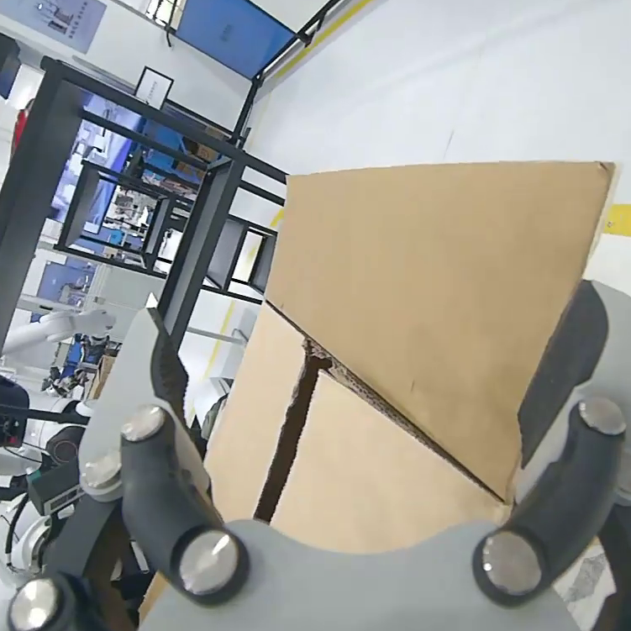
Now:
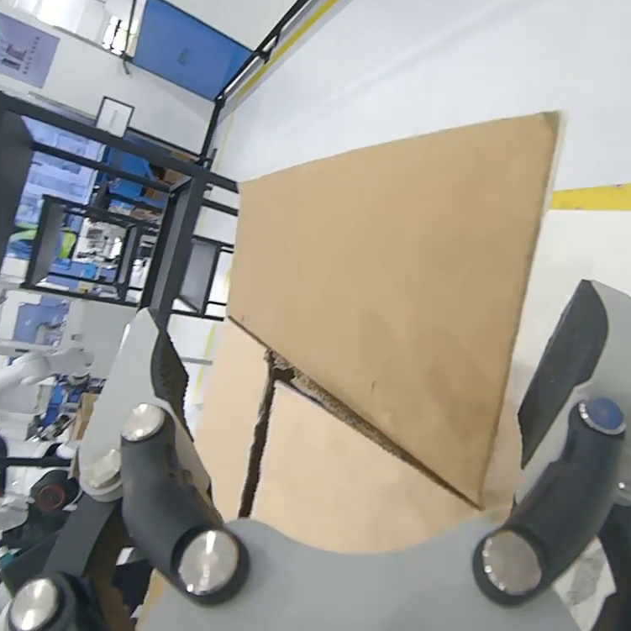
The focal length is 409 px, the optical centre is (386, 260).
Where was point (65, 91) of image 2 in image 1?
[108, 58]
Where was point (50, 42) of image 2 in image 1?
[97, 8]
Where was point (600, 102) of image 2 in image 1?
out of view
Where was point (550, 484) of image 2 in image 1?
on the gripper
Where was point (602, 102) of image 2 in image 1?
out of view
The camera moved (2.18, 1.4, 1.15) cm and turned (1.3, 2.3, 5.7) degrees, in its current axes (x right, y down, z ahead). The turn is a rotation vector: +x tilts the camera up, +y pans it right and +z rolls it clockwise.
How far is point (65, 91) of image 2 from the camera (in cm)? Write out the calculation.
Same point in image 1: (108, 58)
Lens distortion: too large to triangulate
Estimated depth ≈ 285.2 cm
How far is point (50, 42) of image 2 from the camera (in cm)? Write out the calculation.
Same point in image 1: (97, 8)
Lens distortion: too large to triangulate
Estimated depth ≈ 280.2 cm
